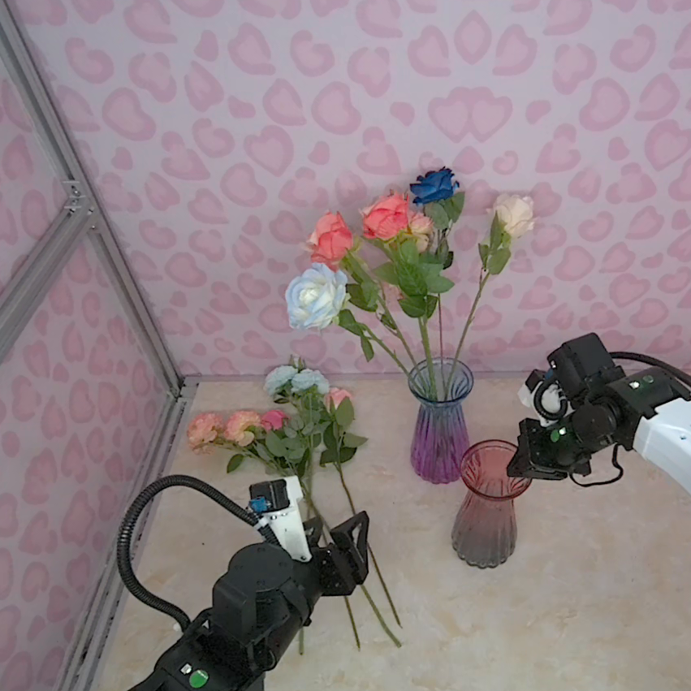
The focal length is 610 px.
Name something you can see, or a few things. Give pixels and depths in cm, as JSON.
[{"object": "dark blue rose", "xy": [438, 190], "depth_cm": 87.0}, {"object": "white blue rose", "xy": [314, 297], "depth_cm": 70.4}, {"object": "cream pink rose", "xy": [513, 214], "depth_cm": 86.8}, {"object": "pink rosebud stem", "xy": [341, 445], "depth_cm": 110.6}, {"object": "left corner aluminium post", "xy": [22, 53], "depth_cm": 79.0}]
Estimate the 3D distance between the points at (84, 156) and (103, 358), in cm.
31.9
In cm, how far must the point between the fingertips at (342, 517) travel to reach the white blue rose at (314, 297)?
26.5
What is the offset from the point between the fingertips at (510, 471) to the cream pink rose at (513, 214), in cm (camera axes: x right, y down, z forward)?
0.7, -36.5, 1.7
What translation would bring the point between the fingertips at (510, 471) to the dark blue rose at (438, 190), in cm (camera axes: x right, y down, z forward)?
-10.1, -40.1, 1.9
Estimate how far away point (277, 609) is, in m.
0.546
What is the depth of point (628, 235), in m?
1.032
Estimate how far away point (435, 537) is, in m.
1.007
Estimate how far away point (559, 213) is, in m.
1.002
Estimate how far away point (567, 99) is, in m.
0.875
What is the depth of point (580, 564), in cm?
96.8
